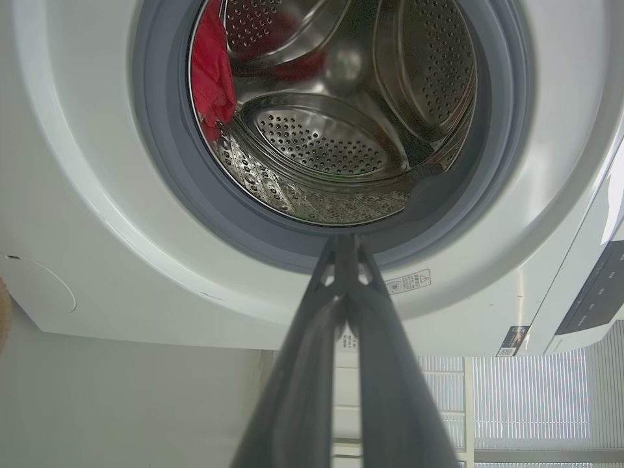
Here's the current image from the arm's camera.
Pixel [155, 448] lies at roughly 85 cm from the camera.
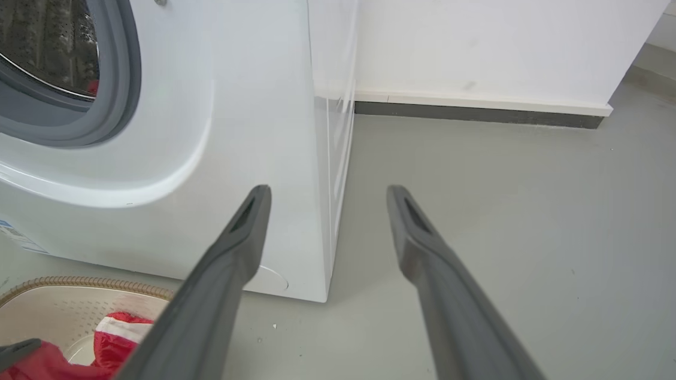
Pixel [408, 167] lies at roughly 74 cm from the camera.
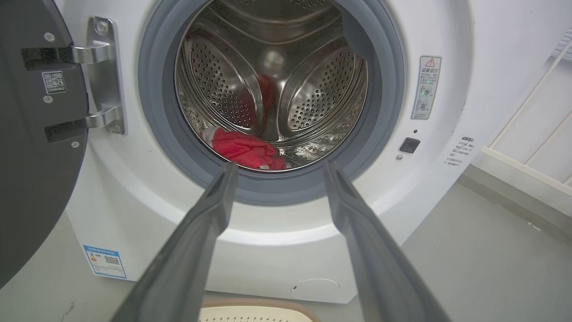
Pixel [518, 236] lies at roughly 104 cm from the camera.
